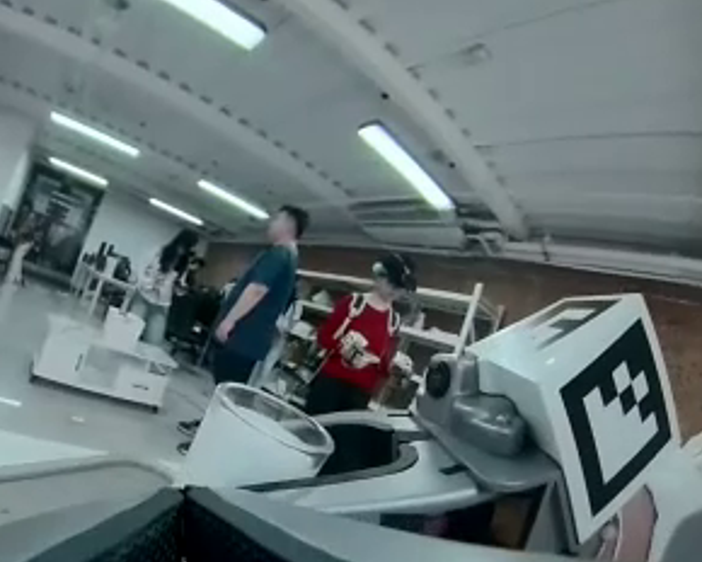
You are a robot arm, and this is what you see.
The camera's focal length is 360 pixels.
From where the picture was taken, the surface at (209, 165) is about 454.5 cm away.
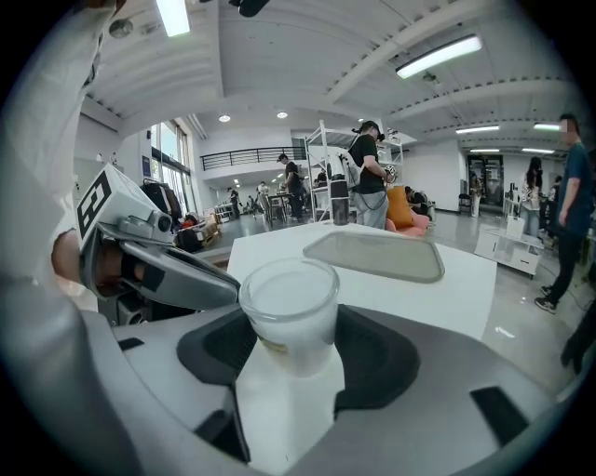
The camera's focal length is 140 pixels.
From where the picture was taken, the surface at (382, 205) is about 126.1 cm away.
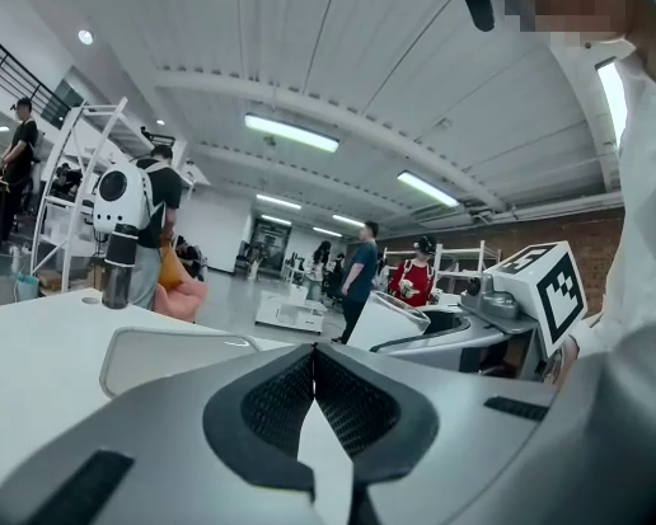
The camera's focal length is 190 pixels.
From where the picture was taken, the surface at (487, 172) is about 230.0 cm away.
